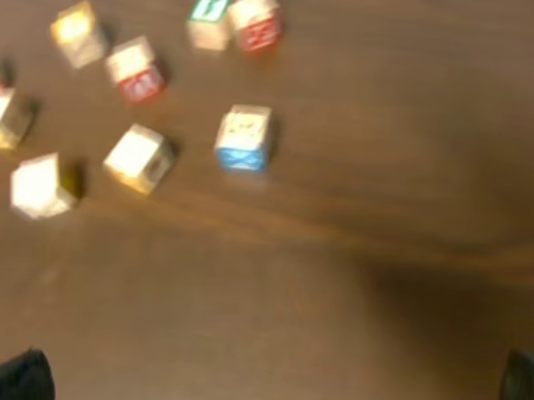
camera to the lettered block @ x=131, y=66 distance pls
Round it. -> 36 cm
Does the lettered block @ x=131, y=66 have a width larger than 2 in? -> no
